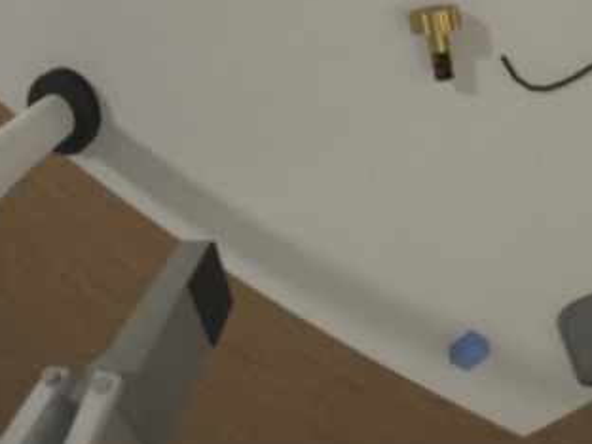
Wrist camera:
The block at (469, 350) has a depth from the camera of 48.8 cm.
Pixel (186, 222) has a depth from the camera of 49.4 cm.
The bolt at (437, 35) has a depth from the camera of 30.9 cm.
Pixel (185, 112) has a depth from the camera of 42.0 cm.
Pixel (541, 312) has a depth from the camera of 47.2 cm.
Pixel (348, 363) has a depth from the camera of 163.9 cm.
